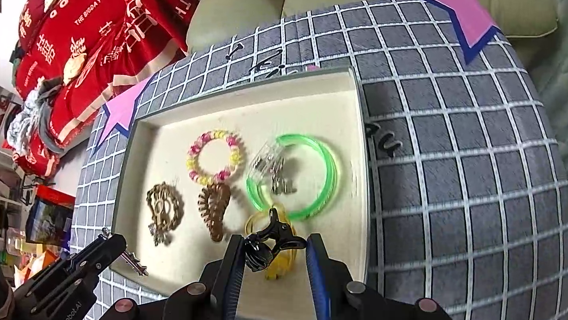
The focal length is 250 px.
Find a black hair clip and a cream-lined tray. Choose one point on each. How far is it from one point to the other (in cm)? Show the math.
Black hair clip: at (259, 254), depth ≈ 12.3 cm
Cream-lined tray: at (317, 103), depth ≈ 23.1 cm
Difference across the image ≈ 12.4 cm
Depth difference = 23.1 − 12.3 = 10.8 cm
Total distance = √(difference across the image² + depth difference²) = √(12.4² + 10.8²) = 16.4 cm
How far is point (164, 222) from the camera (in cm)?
26.2
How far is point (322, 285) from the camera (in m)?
0.078
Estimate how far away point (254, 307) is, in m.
0.199
